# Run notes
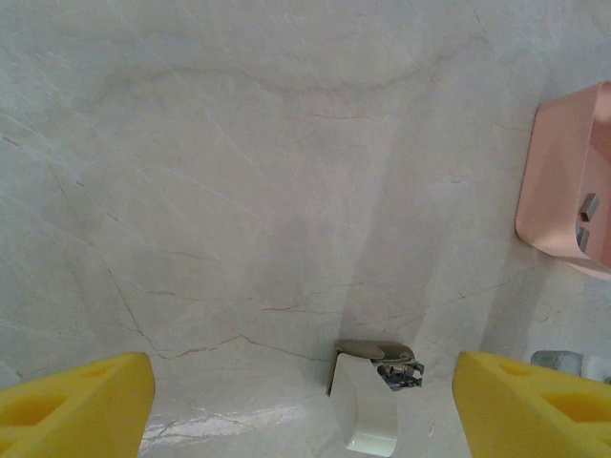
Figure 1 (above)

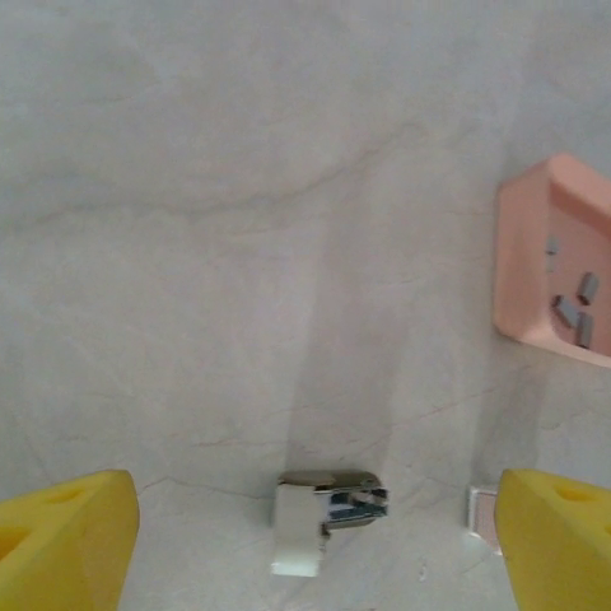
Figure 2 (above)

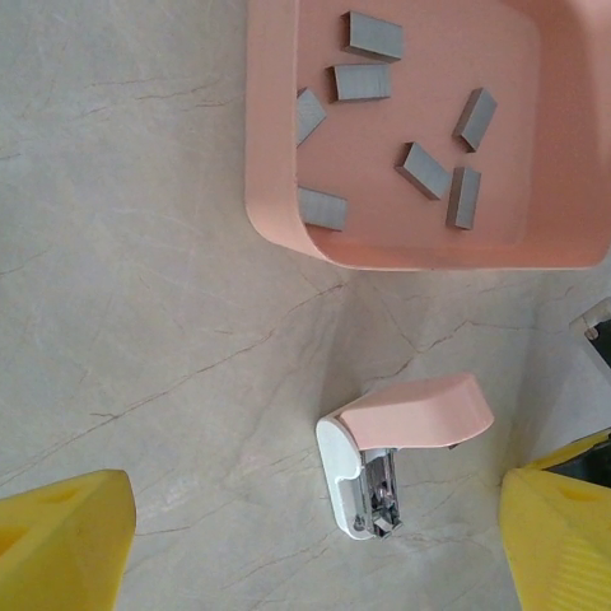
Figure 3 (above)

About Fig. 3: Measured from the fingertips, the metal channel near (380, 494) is 12.1 centimeters away.
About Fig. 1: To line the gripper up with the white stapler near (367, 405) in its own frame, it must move 4.1 centimeters down.
